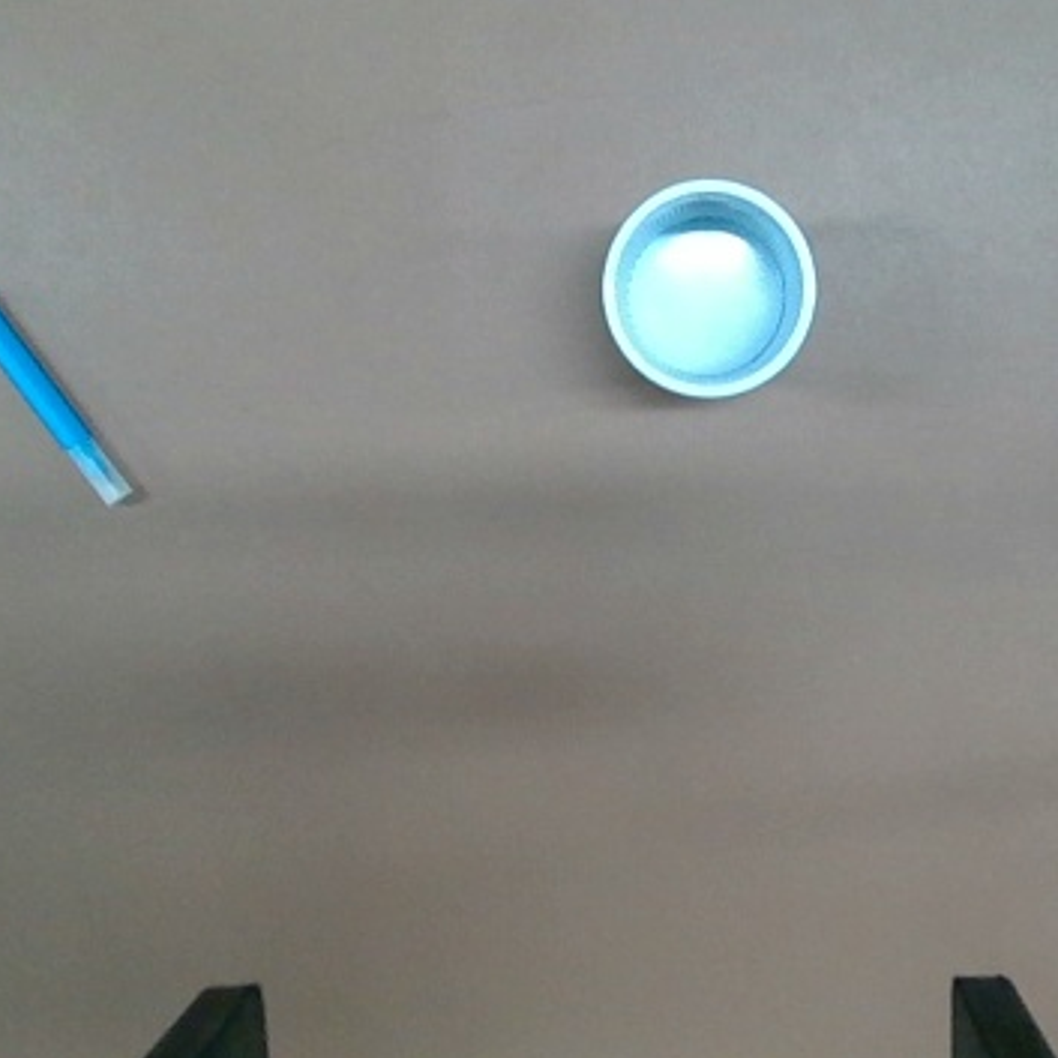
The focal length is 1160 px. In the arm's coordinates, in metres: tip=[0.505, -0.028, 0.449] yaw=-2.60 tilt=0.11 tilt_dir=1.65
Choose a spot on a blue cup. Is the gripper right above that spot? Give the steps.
Blue cup: pixel (708, 289)
Where the gripper would land: (699, 509)
Gap right in the picture ~ 0.006 m
Gap up in the picture ~ 0.111 m
Picture right, in the arm's axes = (cos(yaw), sin(yaw)) = (cos(-2.60), sin(-2.60)) = (-0.857, -0.516)
Picture up, in the arm's axes = (-sin(yaw), cos(yaw)) = (0.516, -0.857)
Move = gap right * picture right + gap up * picture up = 0.006 * (-0.857, -0.516) + 0.111 * (0.516, -0.857) = (0.052, -0.098) m
Target = tip + move = (0.505, -0.028) + (0.052, -0.098) = (0.557, -0.126) m
Length of the move = sqrt(0.052**2 + (-0.098)**2) = 0.111 m
Lined up (within 0.02 m)? 0.111 >= 0.02, so no
